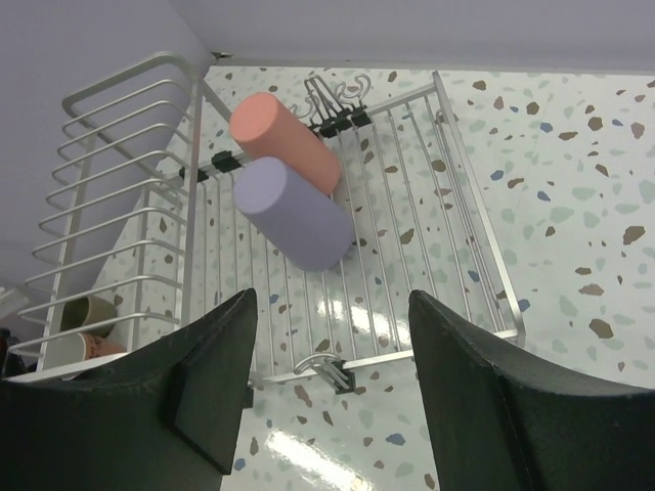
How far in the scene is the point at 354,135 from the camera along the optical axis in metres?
0.573

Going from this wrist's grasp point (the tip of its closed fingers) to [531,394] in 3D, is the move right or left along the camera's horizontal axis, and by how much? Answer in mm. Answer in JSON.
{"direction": "right", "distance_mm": 29}

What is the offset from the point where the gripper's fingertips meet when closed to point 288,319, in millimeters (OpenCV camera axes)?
(-58, 67, 353)

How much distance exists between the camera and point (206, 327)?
0.342 ft

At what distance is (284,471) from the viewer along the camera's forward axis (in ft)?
1.442

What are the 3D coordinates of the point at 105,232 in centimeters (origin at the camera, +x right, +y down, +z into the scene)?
(-40.0, -3.3, 69.5)

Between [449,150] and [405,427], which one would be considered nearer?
[405,427]

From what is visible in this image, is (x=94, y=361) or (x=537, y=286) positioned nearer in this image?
(x=94, y=361)

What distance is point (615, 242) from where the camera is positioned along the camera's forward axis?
40.1cm

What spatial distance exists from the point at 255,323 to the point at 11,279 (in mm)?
638

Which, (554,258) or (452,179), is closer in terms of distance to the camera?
(554,258)

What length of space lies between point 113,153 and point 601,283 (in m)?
0.726

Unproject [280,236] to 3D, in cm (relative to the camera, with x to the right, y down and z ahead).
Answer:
(-5.3, -1.5, 39.4)

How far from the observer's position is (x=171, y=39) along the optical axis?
723mm

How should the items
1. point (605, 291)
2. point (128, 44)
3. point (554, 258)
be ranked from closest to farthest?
point (605, 291) → point (554, 258) → point (128, 44)

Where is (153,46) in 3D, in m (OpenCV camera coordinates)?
(-0.319, -0.358, 0.695)

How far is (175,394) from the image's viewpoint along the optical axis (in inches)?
2.96

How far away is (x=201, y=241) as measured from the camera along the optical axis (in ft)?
1.997

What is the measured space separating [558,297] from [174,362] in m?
0.413

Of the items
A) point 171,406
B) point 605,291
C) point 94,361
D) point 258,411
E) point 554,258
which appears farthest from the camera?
point 258,411

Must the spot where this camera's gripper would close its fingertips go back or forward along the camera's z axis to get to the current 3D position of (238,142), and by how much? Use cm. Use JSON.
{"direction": "forward", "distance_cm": 25.8}

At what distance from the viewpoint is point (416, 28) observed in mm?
550

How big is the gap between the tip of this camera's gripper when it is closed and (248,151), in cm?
30.9

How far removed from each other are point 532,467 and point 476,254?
1.341 ft

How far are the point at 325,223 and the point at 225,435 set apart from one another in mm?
316

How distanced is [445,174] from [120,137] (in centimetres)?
54.2

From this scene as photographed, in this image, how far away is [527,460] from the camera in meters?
0.062
